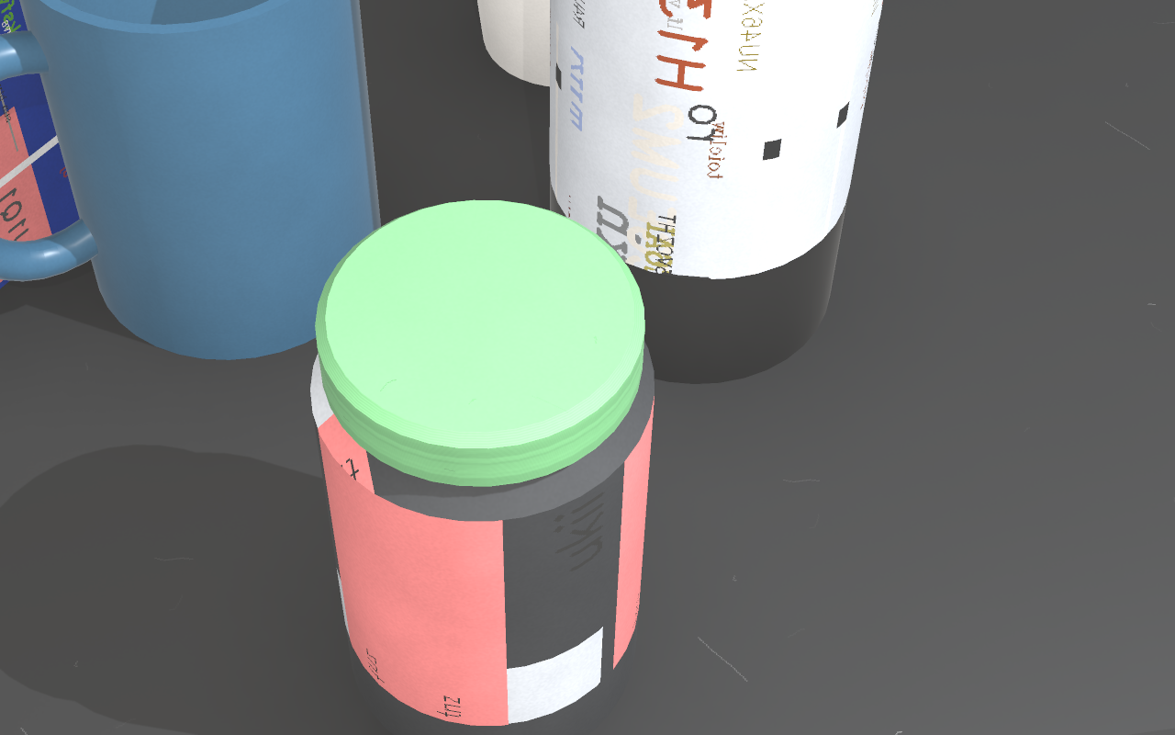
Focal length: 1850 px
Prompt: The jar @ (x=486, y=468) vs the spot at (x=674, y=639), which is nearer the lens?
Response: jar @ (x=486, y=468)

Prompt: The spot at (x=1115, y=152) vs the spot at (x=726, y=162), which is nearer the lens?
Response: spot at (x=726, y=162)

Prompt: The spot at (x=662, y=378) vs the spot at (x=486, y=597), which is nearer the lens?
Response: spot at (x=486, y=597)

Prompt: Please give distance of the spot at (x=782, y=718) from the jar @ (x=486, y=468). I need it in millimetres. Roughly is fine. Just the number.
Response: 129

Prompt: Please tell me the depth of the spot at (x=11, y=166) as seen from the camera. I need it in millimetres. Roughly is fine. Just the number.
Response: 474

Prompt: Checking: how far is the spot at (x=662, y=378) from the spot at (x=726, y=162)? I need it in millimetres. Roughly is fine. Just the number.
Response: 79

